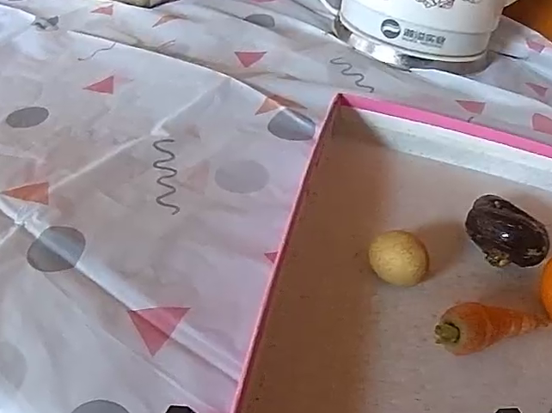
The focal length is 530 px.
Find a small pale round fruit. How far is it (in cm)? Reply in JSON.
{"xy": [398, 258], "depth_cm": 23.3}
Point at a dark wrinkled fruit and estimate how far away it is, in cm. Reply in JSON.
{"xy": [506, 232], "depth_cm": 24.7}
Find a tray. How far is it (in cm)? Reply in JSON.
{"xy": [260, 331], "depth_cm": 18.4}
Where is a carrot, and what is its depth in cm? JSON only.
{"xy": [486, 326], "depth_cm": 21.5}
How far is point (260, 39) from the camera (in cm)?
41.5
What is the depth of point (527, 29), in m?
0.494
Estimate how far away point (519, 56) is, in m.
0.494
